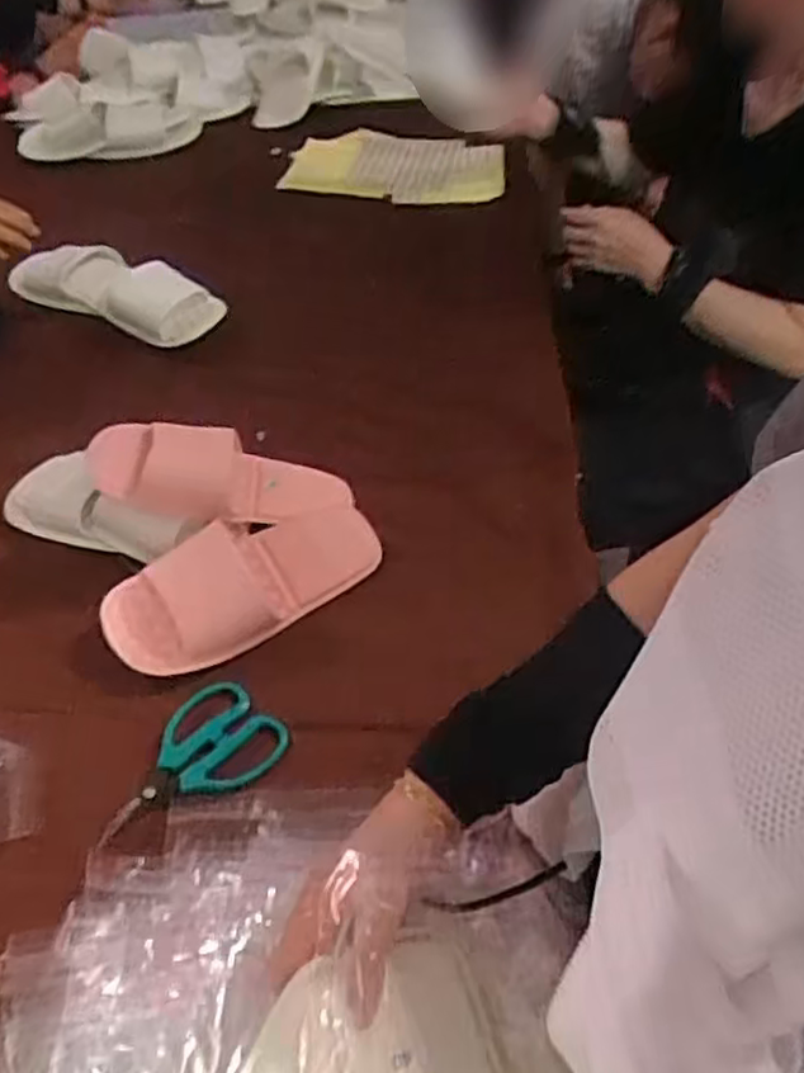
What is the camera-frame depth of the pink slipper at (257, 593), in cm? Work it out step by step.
Opposite edges: (116, 655), (359, 510)
Real size across the line of sight ~ 24.2 cm
Size in the image = sqrt((359 - 116)**2 + (655 - 510)**2) = 283 px
Focal length ~ 850 px
Distance from the camera = focal length * real size / size in the image = 850 * 24.2 / 283 = 72.7 cm
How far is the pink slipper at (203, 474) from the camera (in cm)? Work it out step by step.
Opposite edges: (87, 466), (351, 489)
Real size across the line of sight ~ 23.4 cm
Size in the image = sqrt((351 - 87)**2 + (489 - 466)**2) = 265 px
Distance from the camera = focal length * real size / size in the image = 850 * 23.4 / 265 = 75.1 cm
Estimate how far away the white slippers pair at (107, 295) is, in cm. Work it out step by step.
Opposite edges: (27, 257), (217, 326)
Real size across the line of sight ~ 24.4 cm
Size in the image = sqrt((217 - 27)**2 + (326 - 257)**2) = 202 px
Distance from the camera = focal length * real size / size in the image = 850 * 24.4 / 202 = 102.7 cm
